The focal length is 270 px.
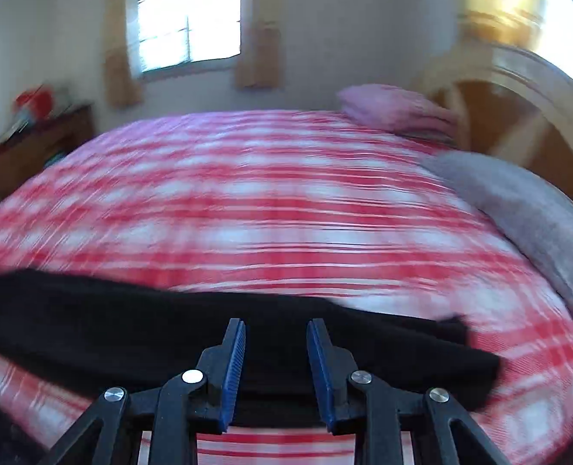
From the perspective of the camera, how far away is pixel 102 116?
2103 mm

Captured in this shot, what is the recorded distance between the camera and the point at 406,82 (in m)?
1.686

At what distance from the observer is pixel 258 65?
6.153 ft

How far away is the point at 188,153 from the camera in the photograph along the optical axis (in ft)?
2.406

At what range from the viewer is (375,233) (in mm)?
385

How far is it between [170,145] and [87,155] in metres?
0.416

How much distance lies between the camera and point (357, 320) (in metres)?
0.219

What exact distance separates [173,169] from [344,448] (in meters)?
0.665

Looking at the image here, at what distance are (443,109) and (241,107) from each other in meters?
1.718

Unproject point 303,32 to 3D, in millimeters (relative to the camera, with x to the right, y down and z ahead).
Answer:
(170, -1697, 1769)

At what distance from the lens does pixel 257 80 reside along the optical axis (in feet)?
6.384

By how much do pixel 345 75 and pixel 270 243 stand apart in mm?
2170

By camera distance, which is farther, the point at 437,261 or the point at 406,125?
the point at 406,125

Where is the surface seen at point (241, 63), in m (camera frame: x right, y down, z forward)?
(-0.353, -1.419, 1.866)

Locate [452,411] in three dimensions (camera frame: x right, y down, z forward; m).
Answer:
(0.051, 0.051, 0.054)

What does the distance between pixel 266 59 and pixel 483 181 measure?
77.96 inches

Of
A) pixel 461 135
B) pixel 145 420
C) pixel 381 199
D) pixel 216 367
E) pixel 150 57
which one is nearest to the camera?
pixel 145 420

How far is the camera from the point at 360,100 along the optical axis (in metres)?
1.207

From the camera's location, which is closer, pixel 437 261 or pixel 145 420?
pixel 145 420

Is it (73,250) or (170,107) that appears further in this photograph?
(170,107)

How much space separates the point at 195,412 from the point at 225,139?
88.0 cm

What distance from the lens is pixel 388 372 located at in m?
0.179

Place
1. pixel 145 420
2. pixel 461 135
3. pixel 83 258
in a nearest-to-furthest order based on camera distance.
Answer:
pixel 145 420, pixel 83 258, pixel 461 135
